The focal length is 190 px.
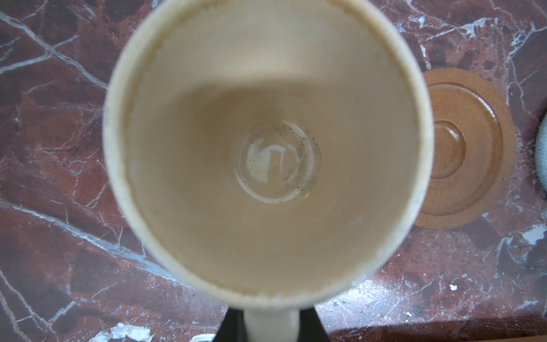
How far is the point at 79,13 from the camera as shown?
0.138 m

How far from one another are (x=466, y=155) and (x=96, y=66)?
282 millimetres

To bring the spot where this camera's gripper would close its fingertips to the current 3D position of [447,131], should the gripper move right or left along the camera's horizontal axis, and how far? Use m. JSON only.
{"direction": "right", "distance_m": 0.132}

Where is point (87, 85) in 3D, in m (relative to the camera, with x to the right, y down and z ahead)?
(-0.137, -0.058, 0.141)

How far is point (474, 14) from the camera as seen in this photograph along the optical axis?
14.6 cm

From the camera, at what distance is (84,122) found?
0.142 m

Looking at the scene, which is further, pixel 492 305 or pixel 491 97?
pixel 492 305

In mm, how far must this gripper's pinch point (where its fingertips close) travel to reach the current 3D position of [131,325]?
142

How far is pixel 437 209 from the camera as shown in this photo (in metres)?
0.145

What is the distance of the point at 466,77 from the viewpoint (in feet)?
0.452

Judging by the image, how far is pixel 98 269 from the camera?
0.150m

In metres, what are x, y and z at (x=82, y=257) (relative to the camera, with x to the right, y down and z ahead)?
(-0.147, 0.063, 0.149)

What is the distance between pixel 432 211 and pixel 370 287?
74 millimetres

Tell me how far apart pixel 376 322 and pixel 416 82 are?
184mm

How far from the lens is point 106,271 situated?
0.492 ft

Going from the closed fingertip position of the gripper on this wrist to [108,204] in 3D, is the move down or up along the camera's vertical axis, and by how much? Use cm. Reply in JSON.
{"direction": "up", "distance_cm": 2.7}

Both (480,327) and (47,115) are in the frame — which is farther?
(480,327)

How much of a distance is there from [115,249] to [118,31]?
6.00 inches

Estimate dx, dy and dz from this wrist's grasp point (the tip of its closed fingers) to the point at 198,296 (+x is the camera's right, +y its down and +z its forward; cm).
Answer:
(-5.8, 4.3, 5.9)

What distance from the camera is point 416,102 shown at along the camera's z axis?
50 millimetres

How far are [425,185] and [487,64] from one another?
0.179 m

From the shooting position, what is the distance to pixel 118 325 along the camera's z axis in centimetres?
15.3

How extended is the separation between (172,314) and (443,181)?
0.761 feet

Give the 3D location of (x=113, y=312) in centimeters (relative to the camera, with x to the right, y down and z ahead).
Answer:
(-12.6, 10.6, 15.2)
